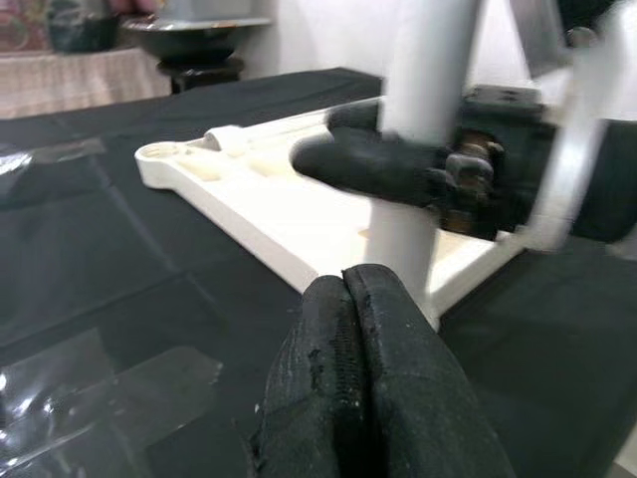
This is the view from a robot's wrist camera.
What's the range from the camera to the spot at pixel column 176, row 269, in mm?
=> 335
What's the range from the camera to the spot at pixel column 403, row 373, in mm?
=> 61
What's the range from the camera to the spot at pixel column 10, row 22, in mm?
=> 1096
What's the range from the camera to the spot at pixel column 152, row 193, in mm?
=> 440
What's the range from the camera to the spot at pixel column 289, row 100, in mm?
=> 784
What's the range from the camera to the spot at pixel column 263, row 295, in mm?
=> 313
